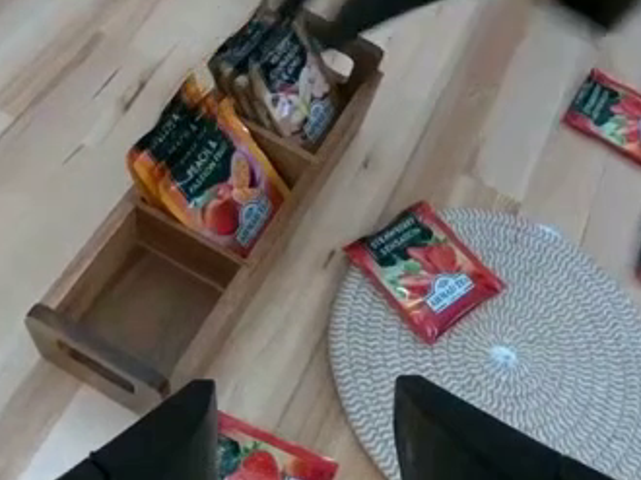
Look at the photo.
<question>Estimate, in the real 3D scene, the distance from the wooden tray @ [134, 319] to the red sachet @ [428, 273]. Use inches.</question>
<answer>about 6.6 inches</answer>
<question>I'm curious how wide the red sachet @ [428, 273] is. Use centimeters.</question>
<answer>about 6.8 centimeters</answer>
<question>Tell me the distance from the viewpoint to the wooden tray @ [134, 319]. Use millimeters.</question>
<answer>about 339 millimeters</answer>
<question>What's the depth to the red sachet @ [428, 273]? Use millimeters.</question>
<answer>about 363 millimeters</answer>
